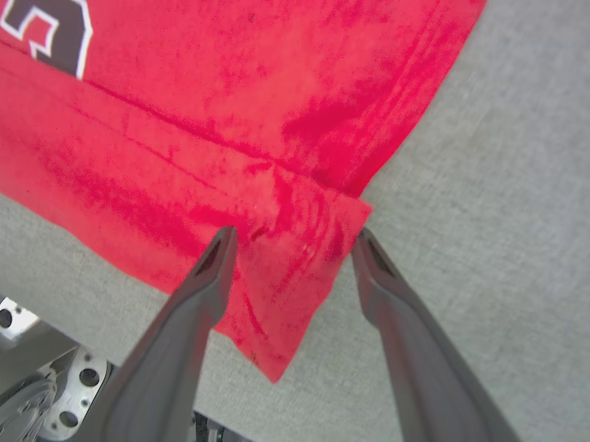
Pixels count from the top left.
From the camera, how far is the surface at 565,346 in cm? Return JSON.
Answer:
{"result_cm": 14}
From the camera, how far is the surface at 371,347 in cm? Return JSON.
Answer:
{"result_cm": 14}
From the camera, how far is the surface at 378,220 in cm? Return JSON.
Answer:
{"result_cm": 13}
